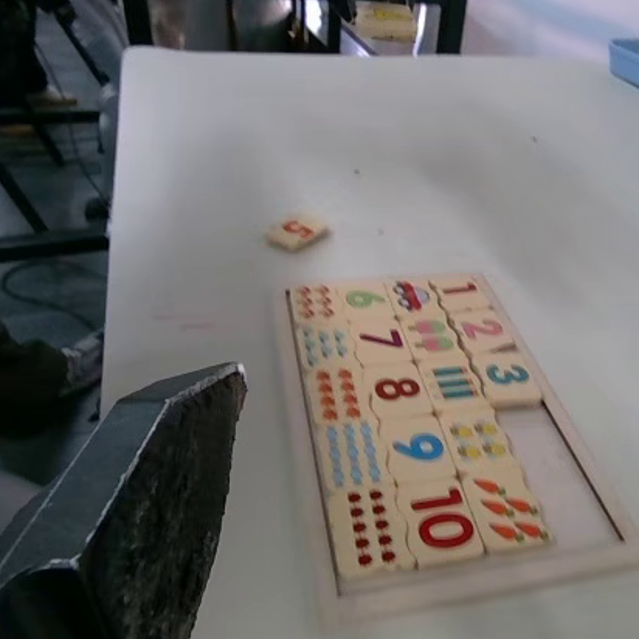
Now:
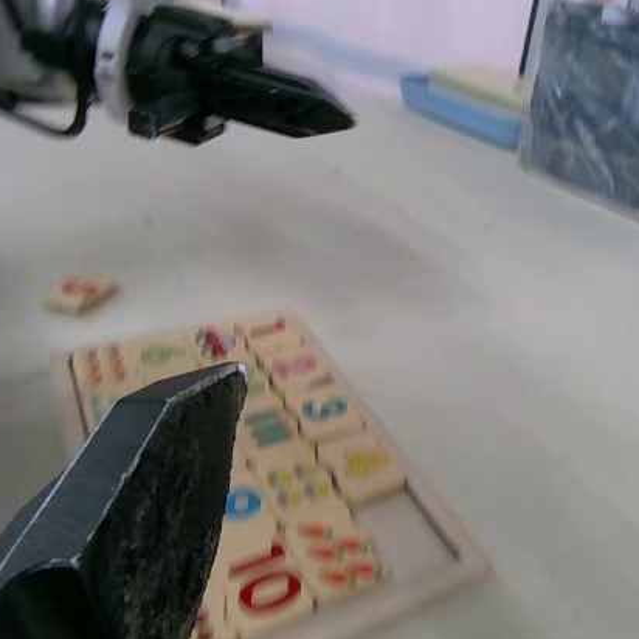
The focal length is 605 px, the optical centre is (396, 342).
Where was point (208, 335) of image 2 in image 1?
[405, 287]
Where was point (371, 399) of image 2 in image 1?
[551, 372]
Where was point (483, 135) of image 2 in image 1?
out of view
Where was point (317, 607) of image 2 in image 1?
[486, 553]
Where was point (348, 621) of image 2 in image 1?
[512, 571]
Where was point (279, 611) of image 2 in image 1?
[453, 549]
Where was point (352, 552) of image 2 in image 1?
[523, 512]
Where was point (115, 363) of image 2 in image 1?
[325, 300]
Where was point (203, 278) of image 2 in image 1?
[402, 232]
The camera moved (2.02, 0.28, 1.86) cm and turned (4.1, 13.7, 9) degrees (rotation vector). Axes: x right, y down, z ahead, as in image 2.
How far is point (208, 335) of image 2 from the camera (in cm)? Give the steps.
Match in image 1: (405, 287)
Lens distortion: small
Without the rotation = (405, 287) rotated by (-4.1, -13.7, -9) degrees = (253, 340)
Shift in x = 253 - 208 = 45 px
Pixels from centre = 253 - 396 = -143 px
Depth = (focal length * move right - pixels from centre * move ahead) / shift = (605 * 2.02 - (-143) * 1.86) / 45 = (1222.1 - (-265.98)) / 45 = 1488.08 / 45 = 33.1 cm
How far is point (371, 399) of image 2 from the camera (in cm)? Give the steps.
Match in image 1: (551, 372)
Lens distortion: small
Without the rotation = (551, 372) rotated by (-4.1, -13.7, -9) degrees = (410, 401)
Shift in x = 410 - 371 = 39 px
Pixels from centre = 410 - 396 = 14 px
Depth = (focal length * move right - pixels from centre * move ahead) / shift = (605 * 2.02 - 14 * 1.86) / 39 = (1222.1 - 26.04) / 39 = 1196.06 / 39 = 30.7 cm
